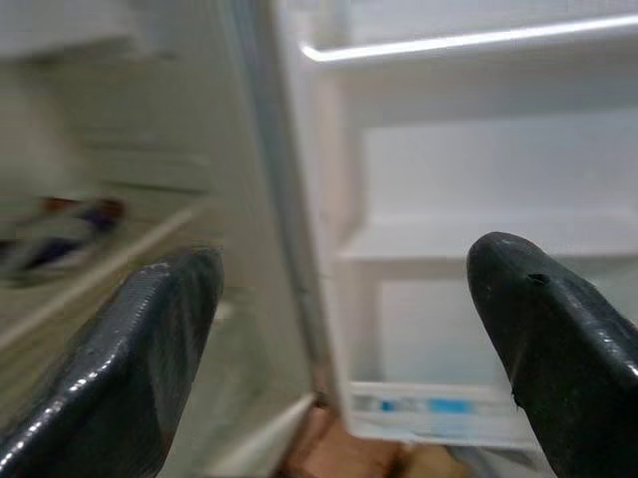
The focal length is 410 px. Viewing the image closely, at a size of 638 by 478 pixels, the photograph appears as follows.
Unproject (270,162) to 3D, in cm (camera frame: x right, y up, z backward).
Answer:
(-5.7, 8.4, -45.3)

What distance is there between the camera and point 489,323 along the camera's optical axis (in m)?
0.092

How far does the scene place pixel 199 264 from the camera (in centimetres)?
8.6

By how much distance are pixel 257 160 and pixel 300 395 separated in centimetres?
46.1

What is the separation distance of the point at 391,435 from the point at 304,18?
538 millimetres

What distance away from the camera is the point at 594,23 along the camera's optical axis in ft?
0.970

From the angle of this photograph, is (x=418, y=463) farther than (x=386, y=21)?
Yes

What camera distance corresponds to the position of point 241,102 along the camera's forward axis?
42.3cm

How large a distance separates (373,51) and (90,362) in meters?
0.330

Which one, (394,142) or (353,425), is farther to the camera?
(353,425)

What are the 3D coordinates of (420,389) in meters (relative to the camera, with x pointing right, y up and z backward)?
(0.129, -0.200, -0.532)

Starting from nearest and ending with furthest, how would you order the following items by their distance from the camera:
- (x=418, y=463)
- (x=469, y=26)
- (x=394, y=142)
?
(x=469, y=26), (x=394, y=142), (x=418, y=463)

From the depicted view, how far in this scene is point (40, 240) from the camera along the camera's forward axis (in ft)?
1.317

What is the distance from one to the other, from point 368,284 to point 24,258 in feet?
1.254

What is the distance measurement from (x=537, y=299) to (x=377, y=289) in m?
0.481

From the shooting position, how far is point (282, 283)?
21.81 inches

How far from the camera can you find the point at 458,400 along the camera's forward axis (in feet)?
1.735

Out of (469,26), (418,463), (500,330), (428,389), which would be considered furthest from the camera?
(418,463)

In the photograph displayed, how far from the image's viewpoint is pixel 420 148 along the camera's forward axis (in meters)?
0.419

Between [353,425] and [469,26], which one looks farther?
[353,425]

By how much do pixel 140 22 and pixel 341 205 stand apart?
0.277m

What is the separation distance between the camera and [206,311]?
92 millimetres

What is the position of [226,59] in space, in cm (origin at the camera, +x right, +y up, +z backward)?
(-9.5, 17.9, -40.5)
